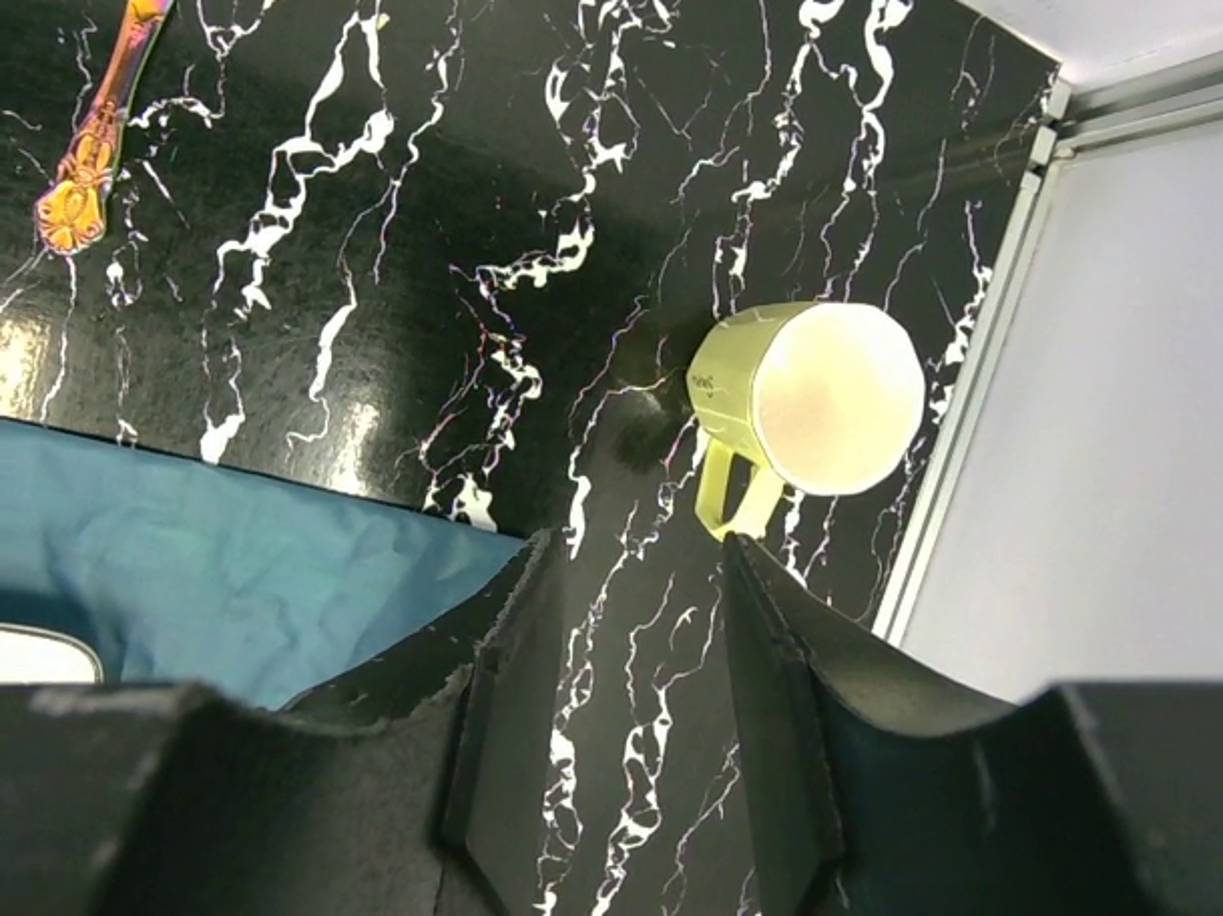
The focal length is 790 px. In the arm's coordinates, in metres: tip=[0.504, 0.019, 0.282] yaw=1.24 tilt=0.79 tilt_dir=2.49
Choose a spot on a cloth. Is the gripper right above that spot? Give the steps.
Cloth: at (256, 585)
Spot straight below the gripper: (487, 417)
Error right in the image ≈ -0.115 m
Error up in the image ≈ -0.078 m
Image right, in the arm's axes = (cos(yaw), sin(yaw)) = (cos(1.24), sin(1.24)) = (0.325, 0.946)
Image up, in the arm's axes = (-sin(yaw), cos(yaw)) = (-0.946, 0.325)
Move = error right × image right + error up × image up = -0.115 × (0.325, 0.946) + (-0.078) × (-0.946, 0.325) = (0.036, -0.134) m
New position = tip + move = (0.504, 0.019) + (0.036, -0.134) = (0.540, -0.115) m
Distance to move = √(0.036² + (-0.134)²) = 0.139 m
Lined up (within 0.02 m)? 0.139 ≥ 0.02, so no
